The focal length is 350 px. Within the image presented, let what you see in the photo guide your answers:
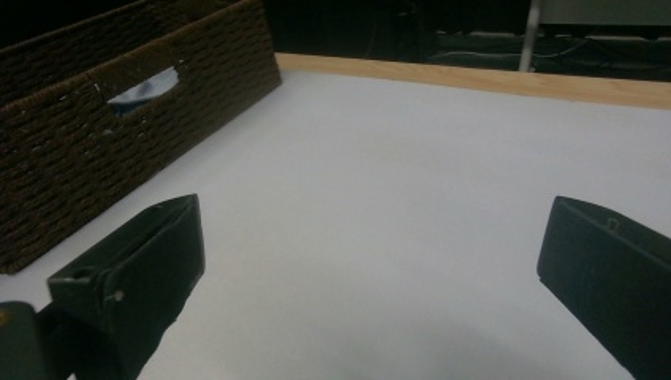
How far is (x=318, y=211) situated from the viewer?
0.294m

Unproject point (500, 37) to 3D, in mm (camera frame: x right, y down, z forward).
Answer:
(963, -885, 1985)

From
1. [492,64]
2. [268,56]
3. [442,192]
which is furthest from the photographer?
[492,64]

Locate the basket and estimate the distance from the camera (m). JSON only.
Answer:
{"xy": [97, 151], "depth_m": 0.324}

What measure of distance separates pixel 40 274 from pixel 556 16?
1825 mm

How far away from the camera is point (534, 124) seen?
329 mm

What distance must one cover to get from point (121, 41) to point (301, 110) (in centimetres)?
34.2

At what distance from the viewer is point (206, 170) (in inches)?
14.56

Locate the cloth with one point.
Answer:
[147, 87]

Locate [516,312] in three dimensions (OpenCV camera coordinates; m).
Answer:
(0.107, 0.073, 0.201)

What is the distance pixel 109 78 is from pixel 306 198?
214 millimetres

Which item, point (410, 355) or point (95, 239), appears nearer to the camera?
point (410, 355)

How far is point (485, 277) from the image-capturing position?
221 mm

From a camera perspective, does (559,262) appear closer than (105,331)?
No

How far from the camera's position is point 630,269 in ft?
0.210

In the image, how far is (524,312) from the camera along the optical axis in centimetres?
20.1

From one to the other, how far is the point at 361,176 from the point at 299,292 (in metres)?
0.124

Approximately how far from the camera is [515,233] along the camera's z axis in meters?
0.242

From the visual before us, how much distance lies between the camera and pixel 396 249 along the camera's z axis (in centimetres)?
25.0
